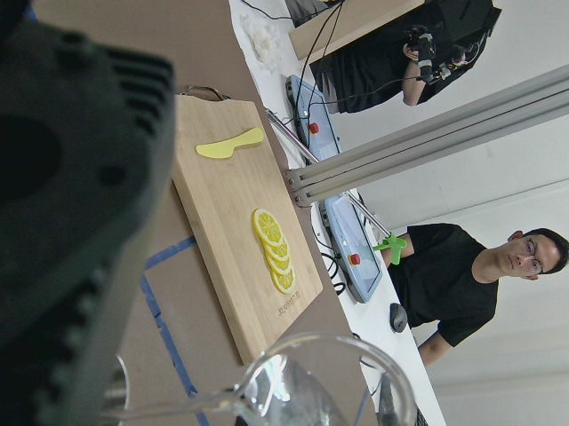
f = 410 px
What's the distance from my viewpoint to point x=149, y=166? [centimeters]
Roughly 7.0 cm.
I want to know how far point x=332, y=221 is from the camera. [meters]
Somewhere near 1.055 m.
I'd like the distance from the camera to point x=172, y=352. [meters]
It's 0.394 m away.
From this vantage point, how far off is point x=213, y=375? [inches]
I'd say 17.0 in.
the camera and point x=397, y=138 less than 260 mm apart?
No
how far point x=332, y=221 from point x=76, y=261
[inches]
Somewhere around 39.6 in.
